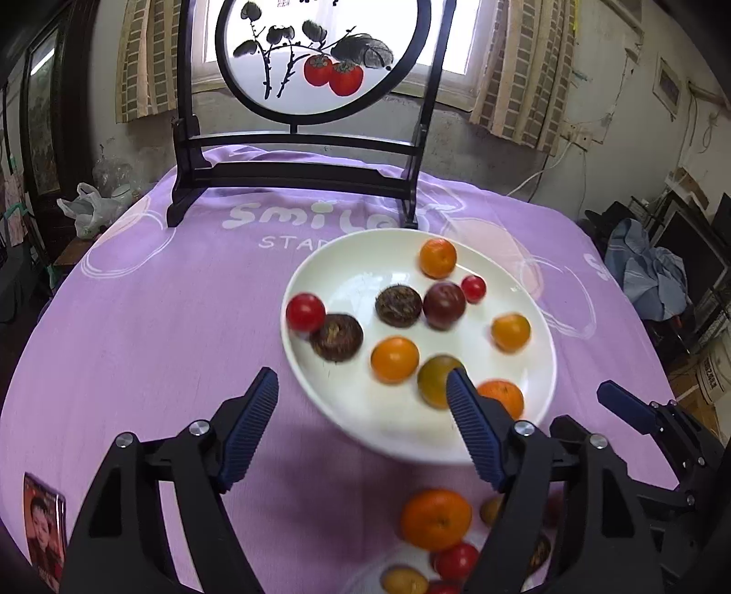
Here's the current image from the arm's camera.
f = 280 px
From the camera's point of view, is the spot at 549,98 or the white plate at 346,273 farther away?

The spot at 549,98 is further.

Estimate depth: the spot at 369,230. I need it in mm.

Maybe 308 mm.

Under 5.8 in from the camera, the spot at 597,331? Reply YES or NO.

NO

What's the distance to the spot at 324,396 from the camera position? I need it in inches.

It's about 7 in away.

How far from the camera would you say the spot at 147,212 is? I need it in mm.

Its depth is about 329 mm.

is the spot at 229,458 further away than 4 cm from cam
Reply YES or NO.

YES

